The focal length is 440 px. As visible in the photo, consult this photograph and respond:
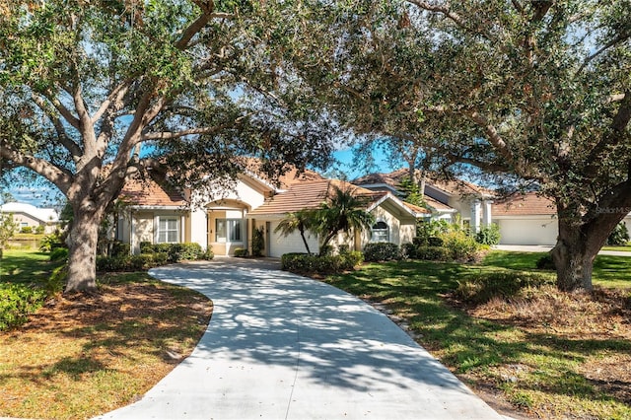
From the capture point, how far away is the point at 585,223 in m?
11.5

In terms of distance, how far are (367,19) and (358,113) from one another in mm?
2222

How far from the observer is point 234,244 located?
2631cm

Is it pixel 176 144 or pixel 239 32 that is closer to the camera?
pixel 239 32

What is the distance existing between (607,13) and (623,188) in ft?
13.5

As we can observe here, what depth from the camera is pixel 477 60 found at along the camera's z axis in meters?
9.69

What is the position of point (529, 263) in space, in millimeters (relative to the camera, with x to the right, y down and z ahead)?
(10911, 2734, 22469)

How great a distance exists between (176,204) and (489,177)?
16.1 m

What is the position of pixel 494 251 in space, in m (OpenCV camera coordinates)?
(11.03, 2.58, 27.22)

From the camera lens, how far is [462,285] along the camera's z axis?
12547mm

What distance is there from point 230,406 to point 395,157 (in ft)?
35.9

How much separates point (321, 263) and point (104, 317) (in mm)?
9653

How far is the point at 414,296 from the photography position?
1309 centimetres

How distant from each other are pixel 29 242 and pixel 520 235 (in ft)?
138

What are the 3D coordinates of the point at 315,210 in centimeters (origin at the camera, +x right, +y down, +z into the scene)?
(-2, 2, 1930)

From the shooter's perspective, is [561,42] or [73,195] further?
[73,195]

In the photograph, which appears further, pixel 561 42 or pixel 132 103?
pixel 132 103

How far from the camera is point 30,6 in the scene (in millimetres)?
8875

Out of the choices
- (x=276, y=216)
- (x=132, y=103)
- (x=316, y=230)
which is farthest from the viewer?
(x=276, y=216)

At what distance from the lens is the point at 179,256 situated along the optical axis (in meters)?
23.3

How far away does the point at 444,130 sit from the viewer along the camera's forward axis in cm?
1116

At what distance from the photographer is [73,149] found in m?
13.6

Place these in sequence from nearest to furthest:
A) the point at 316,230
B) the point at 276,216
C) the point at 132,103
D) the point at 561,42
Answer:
the point at 561,42, the point at 132,103, the point at 316,230, the point at 276,216
